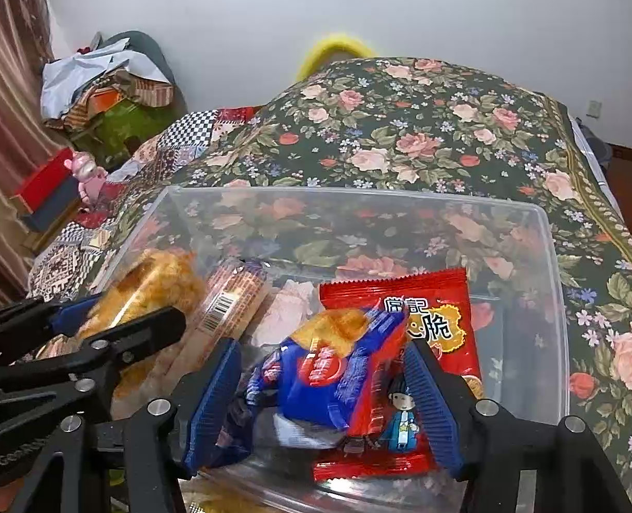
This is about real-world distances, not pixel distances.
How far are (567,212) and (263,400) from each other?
1.194 ft

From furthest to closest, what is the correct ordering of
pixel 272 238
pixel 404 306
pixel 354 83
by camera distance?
1. pixel 354 83
2. pixel 272 238
3. pixel 404 306

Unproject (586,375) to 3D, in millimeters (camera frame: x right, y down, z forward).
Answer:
(160, 69, 129)

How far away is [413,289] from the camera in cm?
18.2

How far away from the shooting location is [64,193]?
86.2 cm

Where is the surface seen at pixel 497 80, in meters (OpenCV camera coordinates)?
(0.342, -0.339, 0.471)

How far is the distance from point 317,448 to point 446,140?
42.1 centimetres

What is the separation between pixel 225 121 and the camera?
0.90 m

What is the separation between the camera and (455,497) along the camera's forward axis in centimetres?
11.8

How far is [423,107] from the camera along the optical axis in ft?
1.52

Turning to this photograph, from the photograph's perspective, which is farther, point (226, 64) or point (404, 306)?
point (226, 64)

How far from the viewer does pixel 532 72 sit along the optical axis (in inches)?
39.50

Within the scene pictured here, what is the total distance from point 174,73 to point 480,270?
5.873 feet

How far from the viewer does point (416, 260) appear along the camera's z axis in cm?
19.5

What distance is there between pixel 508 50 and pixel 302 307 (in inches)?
57.20

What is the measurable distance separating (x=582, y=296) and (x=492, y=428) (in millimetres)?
190

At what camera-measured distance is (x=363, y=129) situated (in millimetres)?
450

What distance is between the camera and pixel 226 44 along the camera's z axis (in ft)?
4.10

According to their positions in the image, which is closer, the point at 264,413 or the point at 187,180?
the point at 264,413

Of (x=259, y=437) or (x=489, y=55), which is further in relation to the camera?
(x=489, y=55)

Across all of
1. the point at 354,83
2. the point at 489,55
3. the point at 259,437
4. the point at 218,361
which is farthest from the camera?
the point at 489,55

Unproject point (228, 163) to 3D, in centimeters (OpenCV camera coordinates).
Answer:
(-13.3, -14.1, 45.8)

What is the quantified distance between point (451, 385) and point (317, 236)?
0.466 ft
